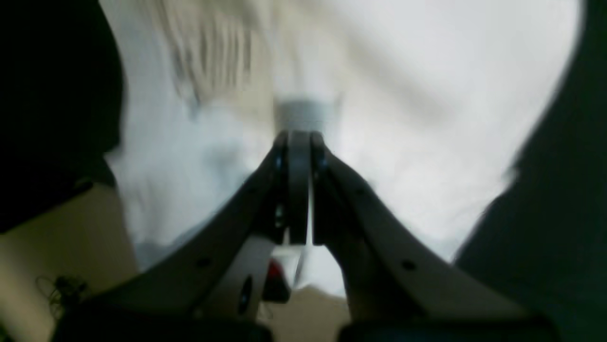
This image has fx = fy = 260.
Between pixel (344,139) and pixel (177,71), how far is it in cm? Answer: 12.1 cm
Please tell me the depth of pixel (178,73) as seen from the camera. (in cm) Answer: 17.4 cm
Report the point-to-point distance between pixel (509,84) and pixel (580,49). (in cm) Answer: 3.5 cm
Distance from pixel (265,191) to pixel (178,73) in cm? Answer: 13.8 cm
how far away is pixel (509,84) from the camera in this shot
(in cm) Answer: 14.4 cm
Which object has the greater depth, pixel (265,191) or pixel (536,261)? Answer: Pixel (536,261)
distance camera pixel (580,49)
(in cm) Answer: 13.2 cm
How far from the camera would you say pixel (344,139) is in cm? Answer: 16.4 cm
